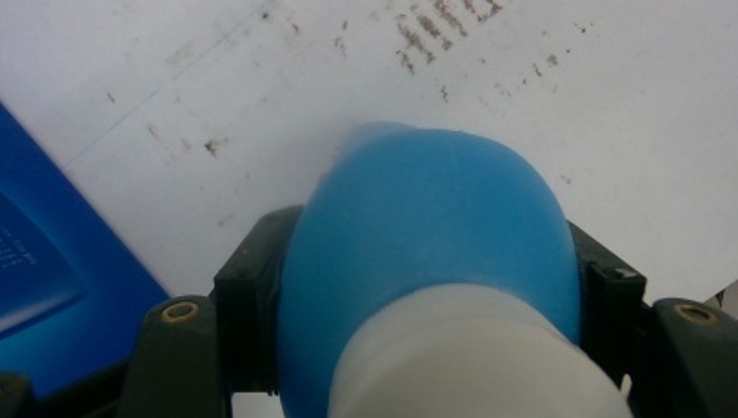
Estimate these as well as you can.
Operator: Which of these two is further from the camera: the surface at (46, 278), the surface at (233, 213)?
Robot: surface at (233, 213)
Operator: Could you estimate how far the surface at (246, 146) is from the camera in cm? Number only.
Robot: 21.9
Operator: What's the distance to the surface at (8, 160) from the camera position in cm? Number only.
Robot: 18.9
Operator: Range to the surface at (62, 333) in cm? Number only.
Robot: 16.1
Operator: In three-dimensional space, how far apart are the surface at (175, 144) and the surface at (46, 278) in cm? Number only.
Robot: 8.8
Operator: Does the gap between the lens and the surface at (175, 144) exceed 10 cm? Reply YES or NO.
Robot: YES
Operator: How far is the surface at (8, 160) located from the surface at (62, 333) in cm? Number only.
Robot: 9.3
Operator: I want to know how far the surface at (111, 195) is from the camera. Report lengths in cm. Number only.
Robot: 22.1
